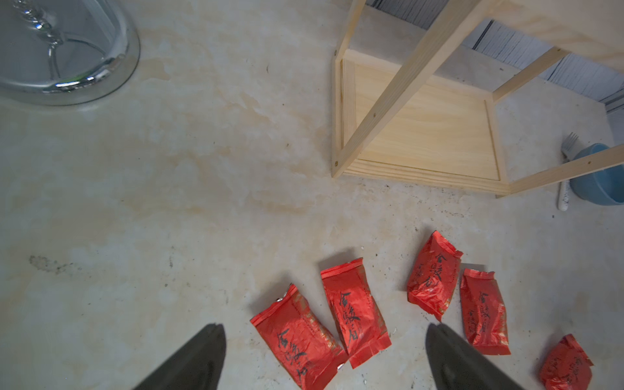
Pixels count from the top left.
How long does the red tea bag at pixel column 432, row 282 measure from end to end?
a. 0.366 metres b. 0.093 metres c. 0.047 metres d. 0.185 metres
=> b
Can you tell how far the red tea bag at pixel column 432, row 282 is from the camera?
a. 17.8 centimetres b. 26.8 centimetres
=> b
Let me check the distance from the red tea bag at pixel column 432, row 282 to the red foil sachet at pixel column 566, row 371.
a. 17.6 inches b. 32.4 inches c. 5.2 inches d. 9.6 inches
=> d
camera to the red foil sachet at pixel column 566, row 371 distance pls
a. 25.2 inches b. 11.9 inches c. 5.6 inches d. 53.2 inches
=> b
